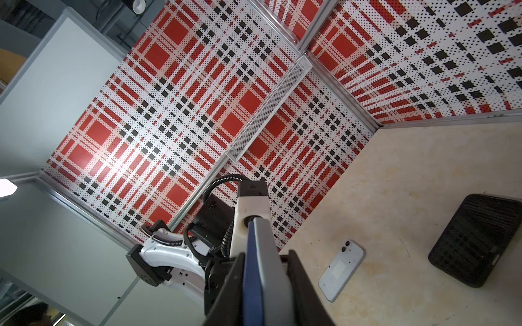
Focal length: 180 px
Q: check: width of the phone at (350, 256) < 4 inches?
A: Yes.
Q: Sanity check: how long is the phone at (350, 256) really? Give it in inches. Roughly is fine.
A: Best guess, 6 inches.
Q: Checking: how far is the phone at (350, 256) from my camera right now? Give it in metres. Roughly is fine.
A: Roughly 0.48 metres.
